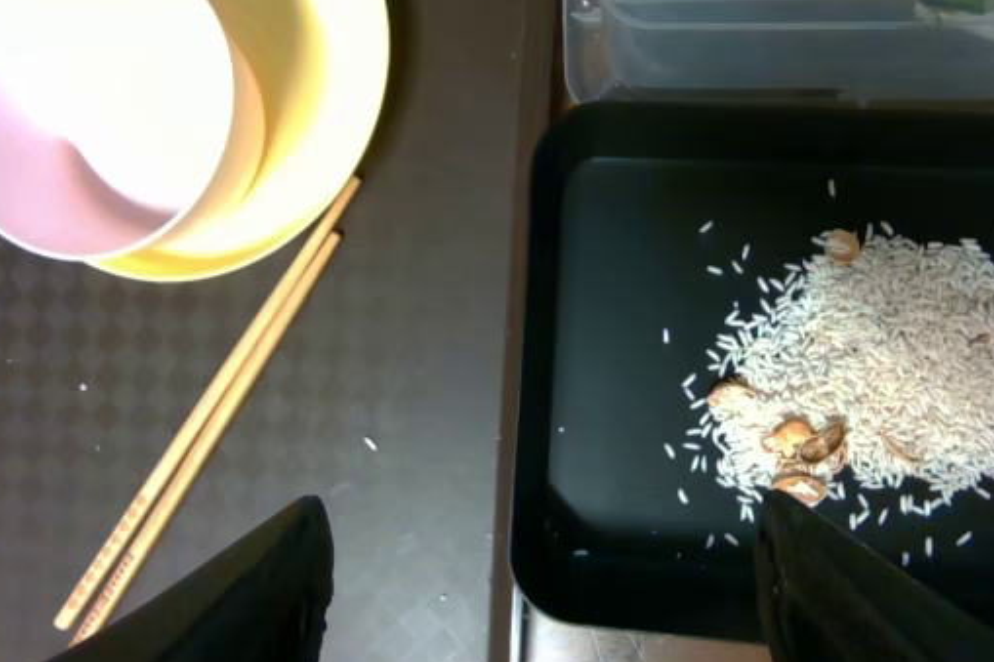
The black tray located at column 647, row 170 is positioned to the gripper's right.
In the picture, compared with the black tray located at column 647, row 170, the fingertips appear lower.
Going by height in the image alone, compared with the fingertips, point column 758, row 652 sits lower.
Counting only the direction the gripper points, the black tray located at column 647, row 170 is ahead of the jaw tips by 19.1 centimeters.
